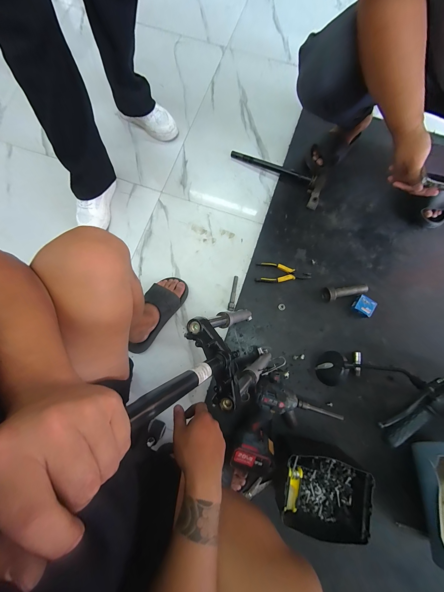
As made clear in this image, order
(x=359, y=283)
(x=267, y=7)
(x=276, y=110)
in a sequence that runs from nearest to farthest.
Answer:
(x=359, y=283), (x=276, y=110), (x=267, y=7)

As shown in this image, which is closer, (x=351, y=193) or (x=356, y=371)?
(x=356, y=371)

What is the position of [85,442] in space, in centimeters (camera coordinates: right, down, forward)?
(-9.7, 10.4, 16.2)

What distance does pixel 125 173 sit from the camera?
972 millimetres

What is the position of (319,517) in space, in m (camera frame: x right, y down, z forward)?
(0.265, 0.603, 0.623)

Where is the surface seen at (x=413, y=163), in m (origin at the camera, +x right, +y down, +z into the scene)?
(0.407, -0.281, 0.487)

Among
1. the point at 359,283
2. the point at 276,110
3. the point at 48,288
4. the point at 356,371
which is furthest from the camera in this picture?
the point at 276,110

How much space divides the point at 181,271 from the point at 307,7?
1488 mm

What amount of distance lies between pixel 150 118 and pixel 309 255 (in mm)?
831

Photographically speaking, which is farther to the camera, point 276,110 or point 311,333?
point 276,110

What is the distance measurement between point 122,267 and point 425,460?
37.22 inches

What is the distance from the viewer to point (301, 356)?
30.84 inches

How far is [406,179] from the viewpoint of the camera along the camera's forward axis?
1.720ft

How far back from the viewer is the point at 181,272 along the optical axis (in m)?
0.856

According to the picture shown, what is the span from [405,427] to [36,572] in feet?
2.121

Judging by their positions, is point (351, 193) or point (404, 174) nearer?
point (404, 174)

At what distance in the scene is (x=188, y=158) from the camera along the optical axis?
3.137 feet

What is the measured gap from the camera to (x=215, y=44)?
1096mm

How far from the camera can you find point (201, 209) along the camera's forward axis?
91.6 cm

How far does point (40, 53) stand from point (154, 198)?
0.457 m

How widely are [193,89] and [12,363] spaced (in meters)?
1.308

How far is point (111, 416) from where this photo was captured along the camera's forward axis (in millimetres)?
190

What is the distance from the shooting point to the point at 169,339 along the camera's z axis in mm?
808
